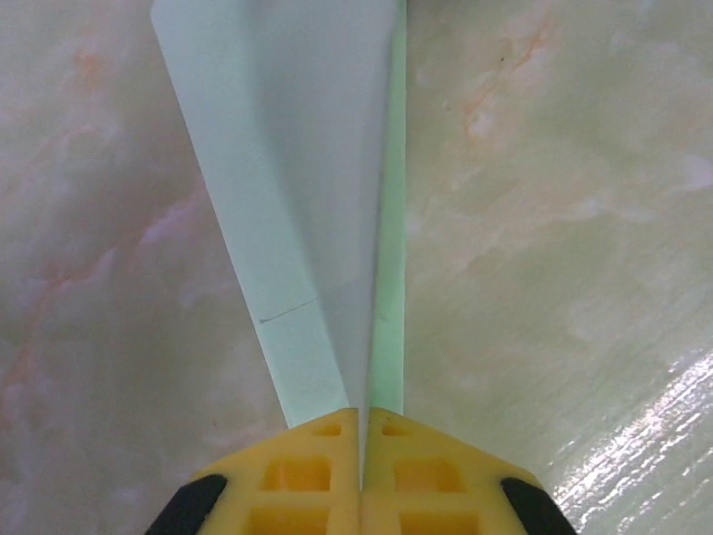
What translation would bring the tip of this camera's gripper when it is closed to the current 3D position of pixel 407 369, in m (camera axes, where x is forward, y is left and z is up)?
(0.013, -0.011, 0.004)

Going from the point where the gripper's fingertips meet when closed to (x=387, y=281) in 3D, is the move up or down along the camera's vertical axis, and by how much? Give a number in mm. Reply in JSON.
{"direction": "up", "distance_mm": 26}

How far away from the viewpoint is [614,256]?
102 mm

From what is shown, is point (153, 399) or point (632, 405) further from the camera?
point (153, 399)

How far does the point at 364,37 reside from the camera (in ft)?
0.380

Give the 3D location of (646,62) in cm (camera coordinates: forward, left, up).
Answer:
(10.4, -7.0, 4.9)

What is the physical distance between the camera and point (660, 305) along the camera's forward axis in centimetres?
9.9

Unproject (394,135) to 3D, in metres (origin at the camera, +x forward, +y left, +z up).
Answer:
(0.114, -0.010, 0.034)

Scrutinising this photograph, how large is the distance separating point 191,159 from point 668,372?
0.435 ft

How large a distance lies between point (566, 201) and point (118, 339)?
4.94 inches

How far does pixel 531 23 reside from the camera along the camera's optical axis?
11.0cm

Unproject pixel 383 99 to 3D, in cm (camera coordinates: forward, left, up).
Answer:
(11.4, -0.7, 4.4)

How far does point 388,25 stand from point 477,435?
107mm

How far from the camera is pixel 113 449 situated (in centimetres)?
12.1

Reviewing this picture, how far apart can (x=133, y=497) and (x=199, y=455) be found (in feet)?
0.077

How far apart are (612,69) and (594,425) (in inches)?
3.35

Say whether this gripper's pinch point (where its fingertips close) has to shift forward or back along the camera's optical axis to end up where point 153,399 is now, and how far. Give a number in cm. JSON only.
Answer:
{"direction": "forward", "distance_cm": 2.5}

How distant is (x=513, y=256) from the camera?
4.18 inches

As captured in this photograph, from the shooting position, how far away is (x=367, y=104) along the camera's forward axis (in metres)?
0.113

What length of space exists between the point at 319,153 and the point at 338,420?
6.7 cm

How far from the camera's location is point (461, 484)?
0.065 metres

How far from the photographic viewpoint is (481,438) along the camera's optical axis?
0.341ft

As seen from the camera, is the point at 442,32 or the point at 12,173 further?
the point at 12,173

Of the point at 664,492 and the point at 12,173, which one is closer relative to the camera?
the point at 664,492

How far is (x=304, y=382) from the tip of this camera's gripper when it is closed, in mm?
22
